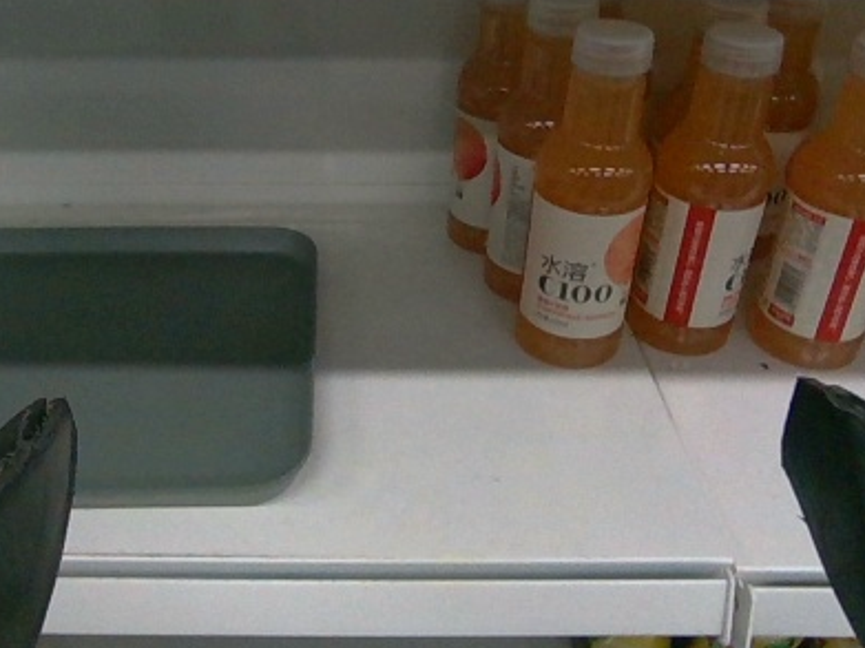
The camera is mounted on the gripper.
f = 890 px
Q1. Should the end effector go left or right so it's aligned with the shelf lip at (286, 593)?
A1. left

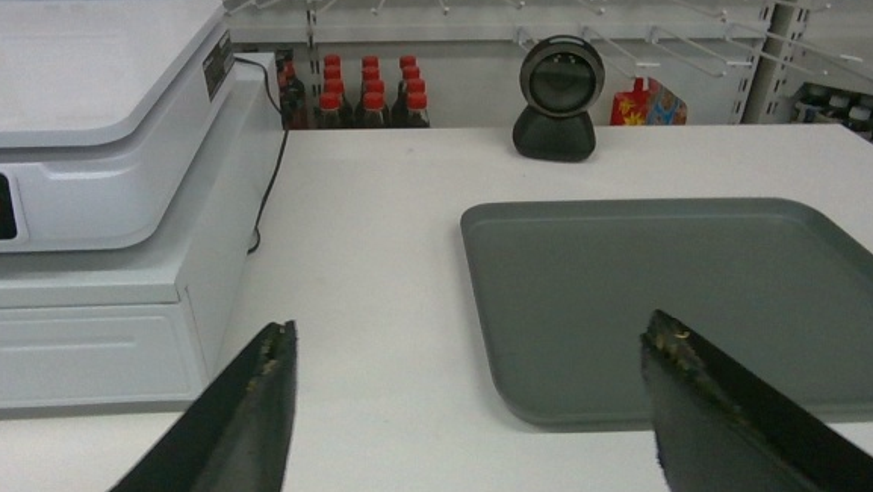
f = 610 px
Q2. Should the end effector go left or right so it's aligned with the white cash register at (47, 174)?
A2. left

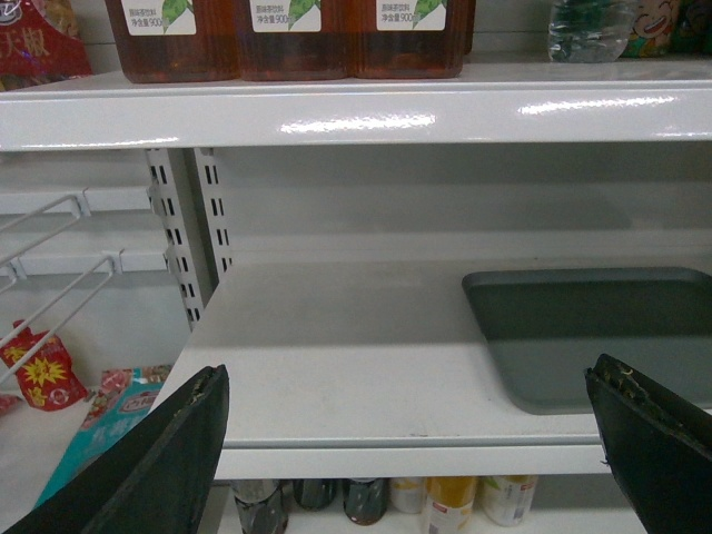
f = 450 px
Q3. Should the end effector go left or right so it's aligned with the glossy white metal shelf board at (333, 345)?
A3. left

